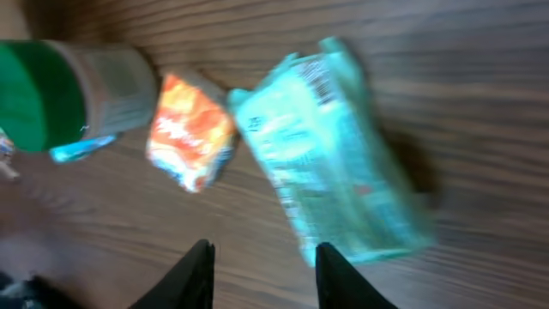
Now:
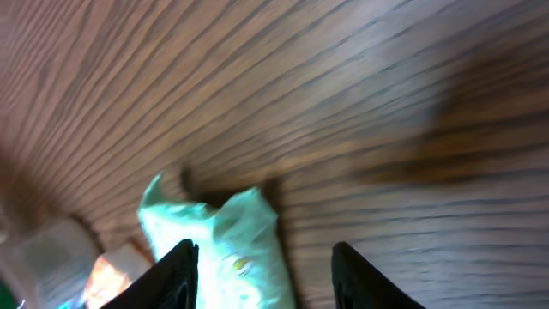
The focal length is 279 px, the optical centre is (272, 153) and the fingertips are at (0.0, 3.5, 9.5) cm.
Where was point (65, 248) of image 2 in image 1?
[132, 74]
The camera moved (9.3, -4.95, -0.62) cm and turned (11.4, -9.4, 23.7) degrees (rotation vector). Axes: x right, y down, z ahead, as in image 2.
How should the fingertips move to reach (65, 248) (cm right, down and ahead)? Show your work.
In image 1: (132, 74)
Lens distortion: small
Corrected for the turn = (132, 74) rotated by (-11.4, 9.4, -23.7) degrees = (179, 182)
Shift in x = 179 - 65 = 114 px
Pixels from centre = 179 - 272 = -93 px
Depth = (focal length × move right - pixels from centre × move ahead) / shift = (279 × 9.3 - (-93) × (-0.62)) / 114 = (2594.7 - 57.66) / 114 = 2537.04 / 114 = 22.3 cm
Right of the camera ≈ -16.7 cm
Down from the camera ≈ 7.7 cm
Offset = (right, down, depth) - fingertips = (-16.7, 7.7, 22.3) - (0.0, 3.5, 9.5) = (-16.7, 4.2, 12.8) cm
If I closed now, would that point be between the fingertips? no
